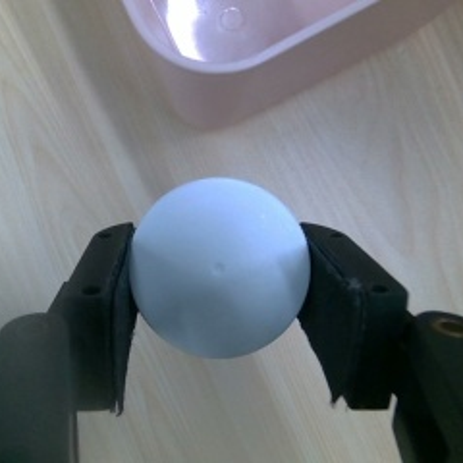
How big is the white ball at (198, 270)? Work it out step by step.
Real span ≈ 3.9 cm
Edge pixels: (132, 280), (308, 255)
Span in pixels = √((308 - 132)² + (280 - 255)²) = 178 px
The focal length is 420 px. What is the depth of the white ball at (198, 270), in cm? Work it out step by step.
Depth = focal length × real span / span in pixels = 420 × 3.9 / 178 = 9.2 cm
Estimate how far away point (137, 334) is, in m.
0.25
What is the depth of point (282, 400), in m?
0.25
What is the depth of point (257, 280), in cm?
8.8
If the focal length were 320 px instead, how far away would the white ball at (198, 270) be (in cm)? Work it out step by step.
Depth = focal length × real span / span in pixels = 320 × 3.9 / 178 = 7.0 cm
